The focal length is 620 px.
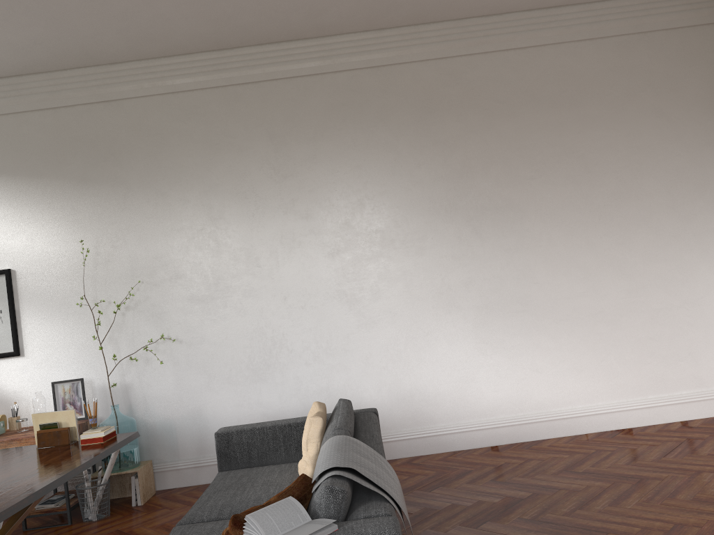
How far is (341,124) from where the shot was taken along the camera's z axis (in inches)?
229

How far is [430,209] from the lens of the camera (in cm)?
578

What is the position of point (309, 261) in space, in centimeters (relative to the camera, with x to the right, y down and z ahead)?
(-45, -18, 577)

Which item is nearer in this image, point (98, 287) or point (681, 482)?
point (681, 482)

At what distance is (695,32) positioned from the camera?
5847 mm

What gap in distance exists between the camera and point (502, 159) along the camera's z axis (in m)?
5.80

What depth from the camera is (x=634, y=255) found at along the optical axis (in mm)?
5775

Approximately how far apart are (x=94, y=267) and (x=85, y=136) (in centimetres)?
123

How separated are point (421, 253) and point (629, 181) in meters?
2.07

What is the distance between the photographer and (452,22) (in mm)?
5815

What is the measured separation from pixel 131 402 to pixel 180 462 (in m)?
0.71

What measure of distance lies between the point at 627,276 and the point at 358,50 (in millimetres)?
3288

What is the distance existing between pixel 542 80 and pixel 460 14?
3.22ft

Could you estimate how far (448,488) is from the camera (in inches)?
182

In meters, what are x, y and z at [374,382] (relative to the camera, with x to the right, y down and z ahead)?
(0.16, 0.94, 5.73)

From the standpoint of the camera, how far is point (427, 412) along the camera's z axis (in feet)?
18.8

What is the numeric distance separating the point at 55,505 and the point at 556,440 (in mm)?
4303

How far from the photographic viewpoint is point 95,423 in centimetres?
433

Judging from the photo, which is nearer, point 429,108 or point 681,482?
point 681,482

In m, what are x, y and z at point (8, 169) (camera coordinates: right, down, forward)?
(-3.27, -1.04, 5.79)
